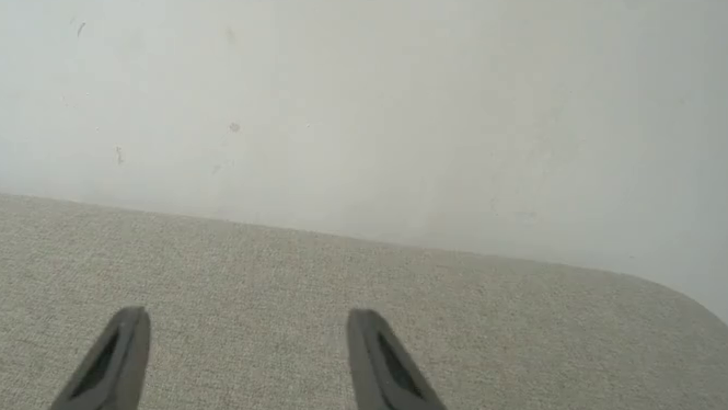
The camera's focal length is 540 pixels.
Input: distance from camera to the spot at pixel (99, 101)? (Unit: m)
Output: Approximately 0.54 m.
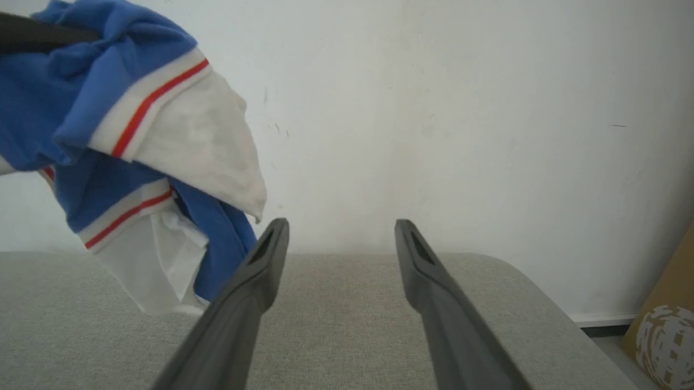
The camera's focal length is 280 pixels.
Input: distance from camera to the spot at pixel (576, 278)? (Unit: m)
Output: Approximately 0.65 m.
